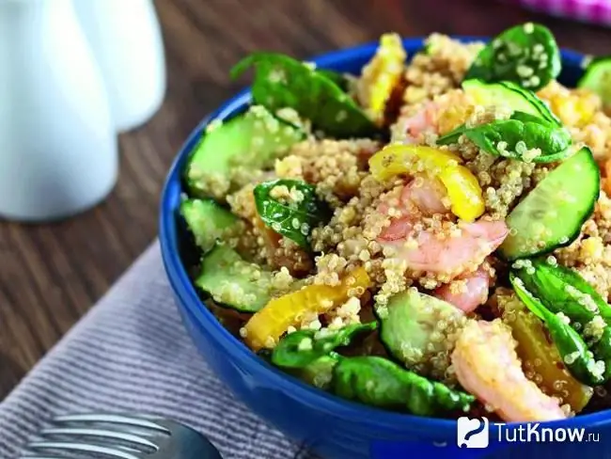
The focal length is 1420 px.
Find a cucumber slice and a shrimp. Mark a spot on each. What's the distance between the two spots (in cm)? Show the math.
Cucumber slice: pixel (238, 150), depth ≈ 48.5 cm
Shrimp: pixel (444, 245), depth ≈ 41.5 cm
Offset across the image ≈ 7.1 cm
Depth offset = 48.5 - 41.5 = 7.0 cm
Distance = √(offset across the image² + depth offset²) = √(7.1² + 7.0²) = 10.0 cm
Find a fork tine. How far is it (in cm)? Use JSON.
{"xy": [98, 435], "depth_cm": 45.9}
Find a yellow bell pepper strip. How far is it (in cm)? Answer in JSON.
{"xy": [299, 308], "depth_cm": 41.7}
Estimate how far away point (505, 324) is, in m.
0.41
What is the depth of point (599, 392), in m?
0.41
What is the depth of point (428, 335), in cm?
40.7
